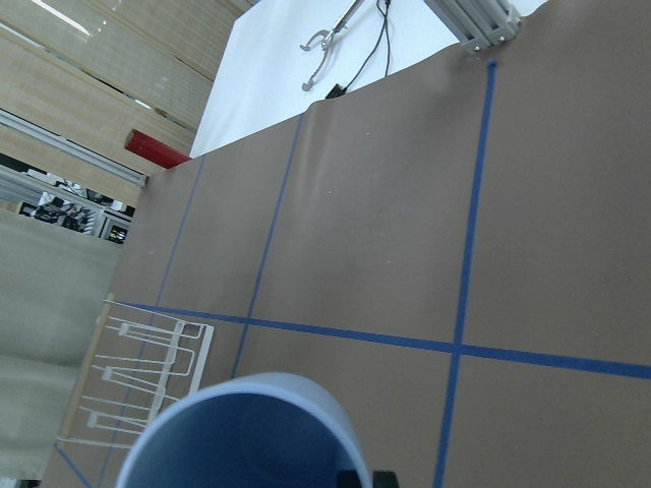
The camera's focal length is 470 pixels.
Which object has the greater depth, the spot at pixel (312, 246) or the spot at pixel (395, 336)?
1. the spot at pixel (395, 336) 2. the spot at pixel (312, 246)
Answer: 2.
Does the gap between the lens and the spot at pixel (244, 224) exceed 38 cm?
1. No 2. Yes
Answer: 2.
closer one? the spot at pixel (282, 456) / the spot at pixel (575, 196)
1. the spot at pixel (575, 196) 2. the spot at pixel (282, 456)
Answer: 2.
For the log: distance between the spot at pixel (471, 311) and the spot at pixel (395, 336)?
1. 4.7 cm 2. 2.2 cm 3. 9.9 cm 4. 1.1 cm
Answer: 3.
Need depth of the spot at pixel (471, 311) from the camera.
1. 25.5 cm 2. 47.6 cm 3. 88.8 cm
Answer: 2.
